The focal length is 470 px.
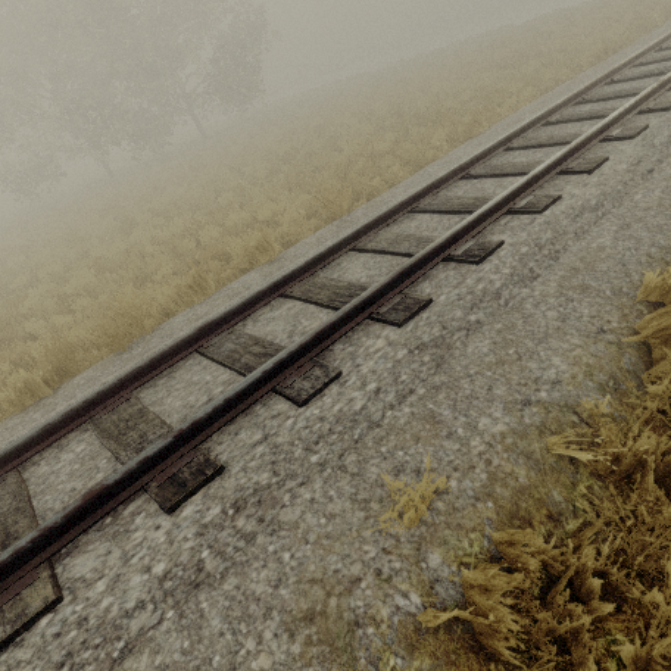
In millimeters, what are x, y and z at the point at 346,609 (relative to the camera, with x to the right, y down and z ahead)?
(61, 1466, 2399)

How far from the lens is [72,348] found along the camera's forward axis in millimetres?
7416

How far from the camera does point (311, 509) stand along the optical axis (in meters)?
3.03

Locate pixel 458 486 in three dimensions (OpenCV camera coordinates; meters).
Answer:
(0.77, 0.95, 2.85)

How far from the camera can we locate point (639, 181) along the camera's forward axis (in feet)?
18.6

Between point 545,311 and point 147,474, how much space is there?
11.6 ft

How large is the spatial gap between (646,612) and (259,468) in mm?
2470

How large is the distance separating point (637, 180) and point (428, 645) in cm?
579

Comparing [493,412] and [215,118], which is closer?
[493,412]

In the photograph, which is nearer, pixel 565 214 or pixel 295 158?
pixel 565 214

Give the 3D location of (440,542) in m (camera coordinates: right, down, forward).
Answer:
(0.61, 1.20, 2.60)

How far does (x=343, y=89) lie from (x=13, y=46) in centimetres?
1894

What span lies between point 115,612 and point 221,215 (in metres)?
10.3

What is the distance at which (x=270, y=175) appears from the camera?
1468 centimetres

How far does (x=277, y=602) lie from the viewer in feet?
8.33

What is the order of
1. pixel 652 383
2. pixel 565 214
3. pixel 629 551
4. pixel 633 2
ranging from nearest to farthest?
pixel 629 551 < pixel 652 383 < pixel 565 214 < pixel 633 2

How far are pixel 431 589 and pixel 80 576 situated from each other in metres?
2.24

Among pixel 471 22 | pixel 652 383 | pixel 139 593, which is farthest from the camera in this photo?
pixel 471 22

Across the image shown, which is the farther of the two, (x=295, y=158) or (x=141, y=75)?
(x=141, y=75)

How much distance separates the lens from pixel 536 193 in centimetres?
602

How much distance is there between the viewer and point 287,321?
17.0 ft

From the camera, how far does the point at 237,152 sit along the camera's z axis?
23008 millimetres
